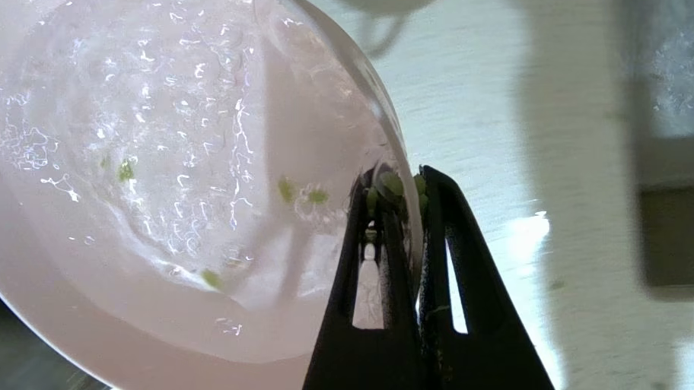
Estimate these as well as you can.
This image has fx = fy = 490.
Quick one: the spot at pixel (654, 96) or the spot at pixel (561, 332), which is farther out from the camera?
The spot at pixel (654, 96)
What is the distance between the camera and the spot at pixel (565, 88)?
313 mm
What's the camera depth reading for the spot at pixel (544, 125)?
324 mm
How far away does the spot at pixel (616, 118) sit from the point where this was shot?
309 mm
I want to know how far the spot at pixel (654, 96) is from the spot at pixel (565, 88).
233 mm
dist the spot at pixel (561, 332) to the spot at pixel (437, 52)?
223 mm
